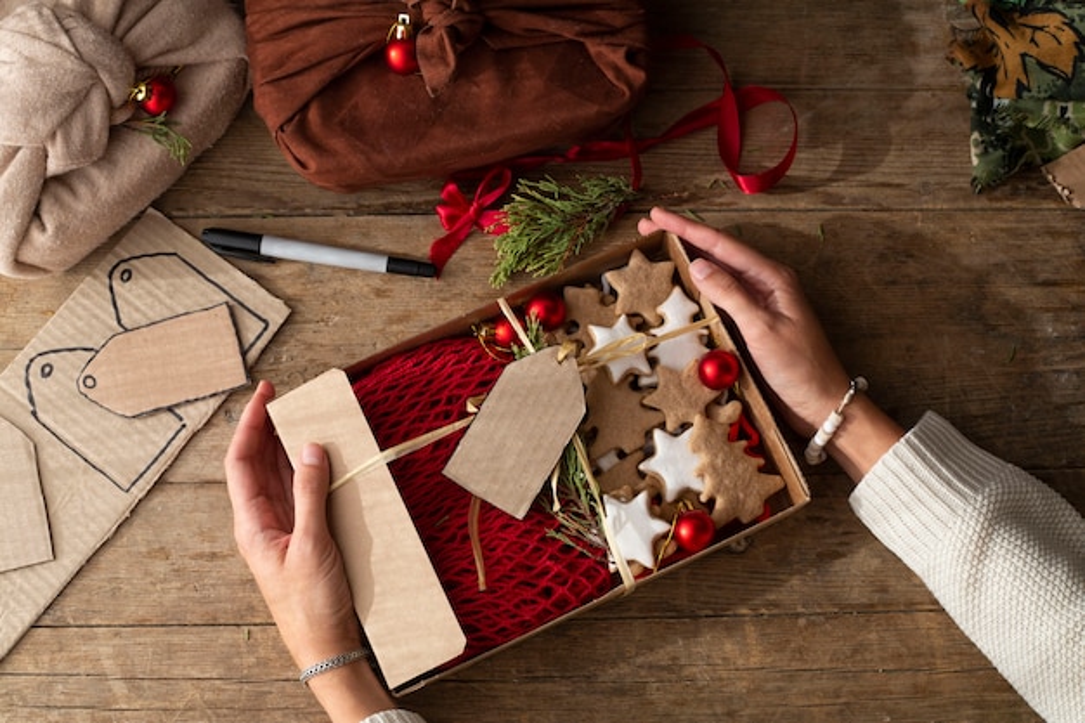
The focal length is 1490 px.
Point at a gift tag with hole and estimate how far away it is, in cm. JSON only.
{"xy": [520, 432], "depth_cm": 79.4}
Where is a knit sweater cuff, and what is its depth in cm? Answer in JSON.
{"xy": [922, 489], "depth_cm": 82.1}
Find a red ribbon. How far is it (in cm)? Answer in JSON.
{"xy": [631, 149], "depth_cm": 90.7}
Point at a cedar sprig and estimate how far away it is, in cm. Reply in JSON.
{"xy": [555, 222], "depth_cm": 88.1}
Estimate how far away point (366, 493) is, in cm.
79.2
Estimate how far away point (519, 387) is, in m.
0.80
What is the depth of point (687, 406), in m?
0.82
